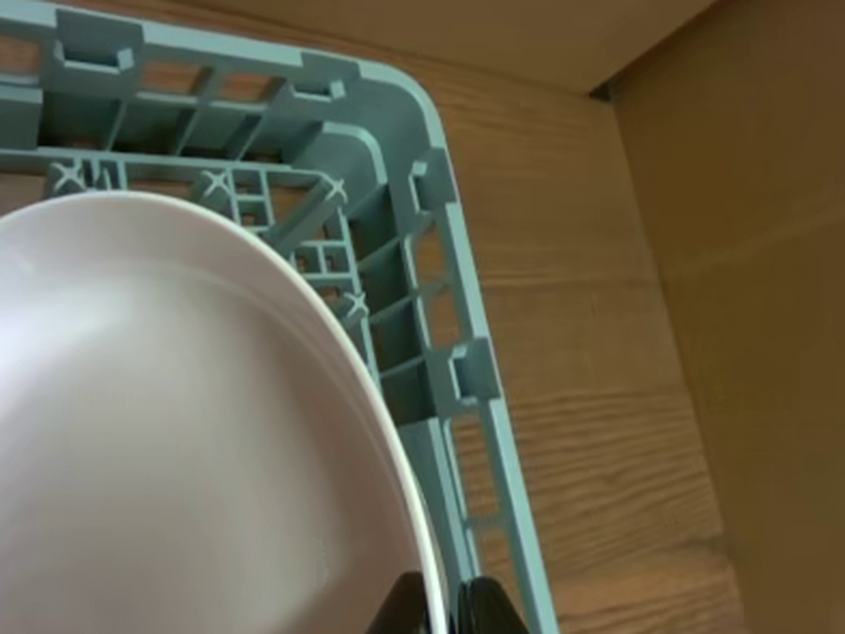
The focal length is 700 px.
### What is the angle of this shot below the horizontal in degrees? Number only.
52

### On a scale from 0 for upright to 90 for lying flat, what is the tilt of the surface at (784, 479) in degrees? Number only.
3

